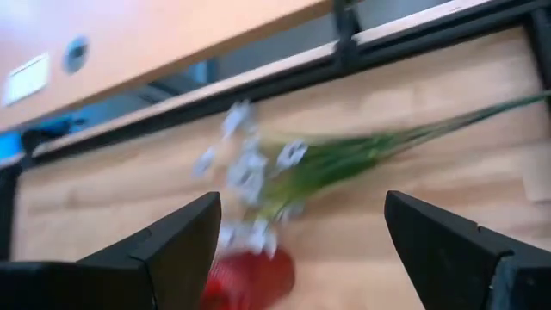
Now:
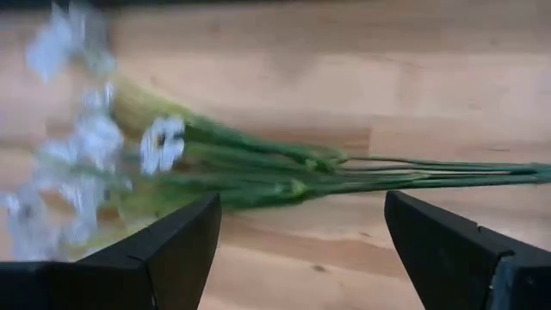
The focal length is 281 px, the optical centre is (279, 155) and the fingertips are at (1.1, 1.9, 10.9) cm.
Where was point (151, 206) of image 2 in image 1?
[284, 190]
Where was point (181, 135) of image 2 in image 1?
[304, 144]
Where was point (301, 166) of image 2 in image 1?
[371, 143]
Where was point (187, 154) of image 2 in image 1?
[308, 156]
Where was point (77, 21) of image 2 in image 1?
[243, 109]
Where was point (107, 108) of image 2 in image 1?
[257, 147]
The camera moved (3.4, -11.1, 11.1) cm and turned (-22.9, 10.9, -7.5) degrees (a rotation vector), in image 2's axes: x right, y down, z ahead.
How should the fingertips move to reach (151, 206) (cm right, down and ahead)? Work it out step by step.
Match in image 1: (284, 190)
Lens distortion: small
Without the rotation = (284, 190) rotated by (22.9, -10.9, 7.5) degrees = (232, 72)
Disparity in y = 72 - 206 = -134 px
Pixels from centre = 72 - 155 = -83 px
Depth = (focal length * move down - pixels from centre * move ahead) / disparity = (281 * (-11.1) - (-83) * 11.1) / (-134) = (-3119.1 - (-921.3)) / (-134) = -2197.8 / (-134) = 16.4 cm
Right of the camera = (x - centre x) * depth / focal length = (151 - 279) * 16.4 / 281 = -7.5 cm
Down from the camera = (y - centre y) * depth / focal length = (206 - 155) * 16.4 / 281 = 3.0 cm
From the fingertips = (right, down, depth) - fingertips = (-7.5, 3.0, 16.4) - (1.1, 1.9, 10.9) = (-8.6, 1.1, 5.5) cm
Between the fingers? no
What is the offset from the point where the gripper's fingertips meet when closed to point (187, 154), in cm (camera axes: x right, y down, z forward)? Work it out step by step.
Match in image 1: (308, 156)
Lens distortion: small
Without the rotation = (308, 156) rotated by (22.9, -10.9, 7.5) degrees = (261, 38)
Disparity in y = 38 - 154 = -116 px
Pixels from centre = 38 - 155 = -117 px
Depth = (focal length * move down - pixels from centre * move ahead) / disparity = (281 * (-11.1) - (-117) * 11.1) / (-116) = (-3119.1 - (-1298.7)) / (-116) = -1820.4 / (-116) = 15.7 cm
Right of the camera = (x - centre x) * depth / focal length = (187 - 279) * 15.7 / 281 = -5.1 cm
Down from the camera = (y - centre y) * depth / focal length = (154 - 155) * 15.7 / 281 = -0.1 cm
From the fingertips = (right, down, depth) - fingertips = (-5.1, -0.1, 15.7) - (1.1, 1.9, 10.9) = (-6.2, -2.0, 4.8) cm
Between the fingers? no
